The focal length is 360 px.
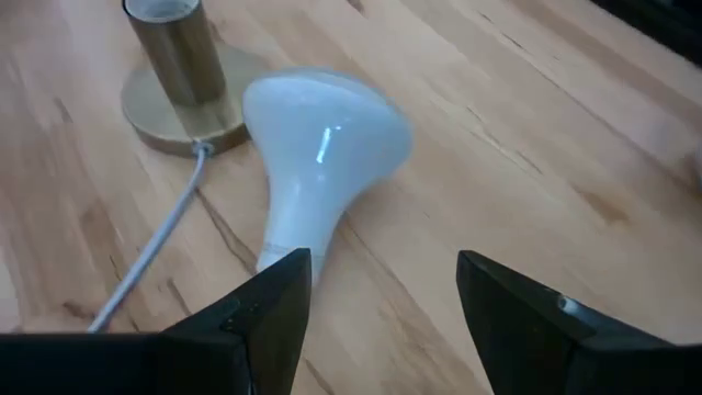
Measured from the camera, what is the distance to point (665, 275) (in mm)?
171

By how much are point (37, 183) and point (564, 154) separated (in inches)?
11.95

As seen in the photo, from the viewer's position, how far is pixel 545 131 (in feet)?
0.735

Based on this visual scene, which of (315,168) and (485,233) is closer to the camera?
(315,168)

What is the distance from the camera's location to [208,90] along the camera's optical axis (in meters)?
0.214

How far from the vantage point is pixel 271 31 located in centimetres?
28.2

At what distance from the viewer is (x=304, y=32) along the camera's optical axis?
0.929ft

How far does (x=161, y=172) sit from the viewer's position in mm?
203

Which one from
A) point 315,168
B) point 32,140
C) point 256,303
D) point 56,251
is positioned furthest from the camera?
point 32,140

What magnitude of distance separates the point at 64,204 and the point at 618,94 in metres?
0.350

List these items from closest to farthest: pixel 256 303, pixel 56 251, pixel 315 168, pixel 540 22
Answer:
pixel 256 303 < pixel 315 168 < pixel 56 251 < pixel 540 22

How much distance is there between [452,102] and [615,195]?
0.359 ft

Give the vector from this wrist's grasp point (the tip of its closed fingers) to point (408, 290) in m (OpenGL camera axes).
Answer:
(0.015, -0.025, -0.057)

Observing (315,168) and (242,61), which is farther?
(242,61)

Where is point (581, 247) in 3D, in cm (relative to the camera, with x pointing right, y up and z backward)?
(11.5, -2.6, -17.9)

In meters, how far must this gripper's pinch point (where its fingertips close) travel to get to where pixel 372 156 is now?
0.061

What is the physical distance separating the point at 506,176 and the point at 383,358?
0.121 meters

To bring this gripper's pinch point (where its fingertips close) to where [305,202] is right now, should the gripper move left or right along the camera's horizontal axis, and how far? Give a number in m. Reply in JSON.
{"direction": "left", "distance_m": 0.031}

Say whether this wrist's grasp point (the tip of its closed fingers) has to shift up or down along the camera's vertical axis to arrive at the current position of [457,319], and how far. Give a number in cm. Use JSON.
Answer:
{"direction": "down", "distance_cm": 3.7}

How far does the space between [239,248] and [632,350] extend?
159mm

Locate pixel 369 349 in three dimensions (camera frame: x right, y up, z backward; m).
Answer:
(0.007, -0.065, -0.152)

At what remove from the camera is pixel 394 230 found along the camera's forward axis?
0.183m

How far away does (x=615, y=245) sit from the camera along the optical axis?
7.08 inches

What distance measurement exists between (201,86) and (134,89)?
5.2cm

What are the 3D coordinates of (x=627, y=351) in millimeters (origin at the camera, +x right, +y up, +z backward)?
(38, -22, -49)

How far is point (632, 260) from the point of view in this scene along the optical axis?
0.175m

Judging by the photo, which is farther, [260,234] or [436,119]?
[436,119]
